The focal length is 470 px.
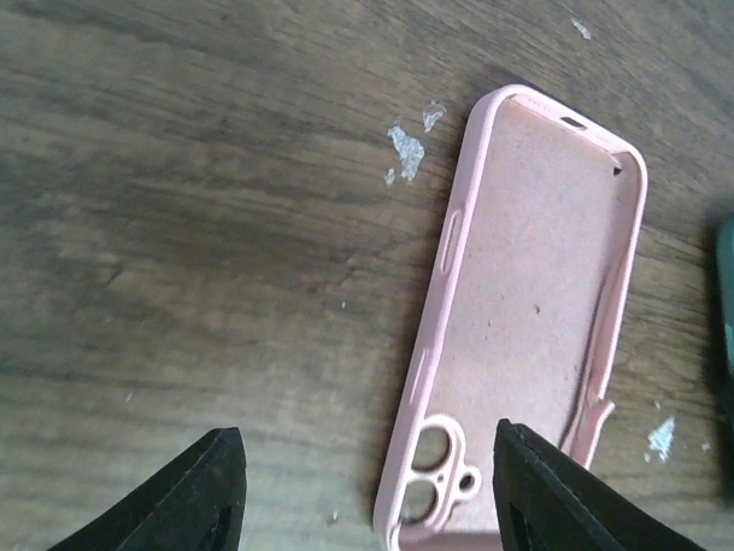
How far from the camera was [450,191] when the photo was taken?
15.2 centimetres

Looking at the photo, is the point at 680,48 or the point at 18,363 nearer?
the point at 18,363

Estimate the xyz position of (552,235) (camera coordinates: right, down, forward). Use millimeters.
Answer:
(65, -14, 164)

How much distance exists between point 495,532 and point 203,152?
15.7 cm

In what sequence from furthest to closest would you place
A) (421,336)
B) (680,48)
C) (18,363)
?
(680,48)
(421,336)
(18,363)

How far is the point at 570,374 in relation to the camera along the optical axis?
0.17 metres

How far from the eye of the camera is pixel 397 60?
0.14 meters

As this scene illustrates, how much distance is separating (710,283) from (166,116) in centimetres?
22.3

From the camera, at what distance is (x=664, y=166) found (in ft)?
0.62

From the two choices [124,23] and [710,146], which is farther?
[710,146]

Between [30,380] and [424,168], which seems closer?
[30,380]

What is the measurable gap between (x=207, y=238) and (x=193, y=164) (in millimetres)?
19

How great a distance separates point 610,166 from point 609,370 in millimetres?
74

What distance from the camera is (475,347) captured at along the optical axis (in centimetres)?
15.4

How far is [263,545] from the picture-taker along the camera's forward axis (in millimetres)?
132

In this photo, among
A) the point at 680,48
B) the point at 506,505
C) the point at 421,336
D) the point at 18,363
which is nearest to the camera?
the point at 506,505

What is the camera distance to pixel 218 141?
0.12 meters

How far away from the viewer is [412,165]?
0.15 metres

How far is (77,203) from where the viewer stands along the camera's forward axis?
11.2cm

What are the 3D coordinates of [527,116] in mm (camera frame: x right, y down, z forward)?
(53, -53, 157)

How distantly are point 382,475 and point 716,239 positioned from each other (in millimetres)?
175

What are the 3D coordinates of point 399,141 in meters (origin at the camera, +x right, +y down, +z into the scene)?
(0.010, -0.041, 0.144)
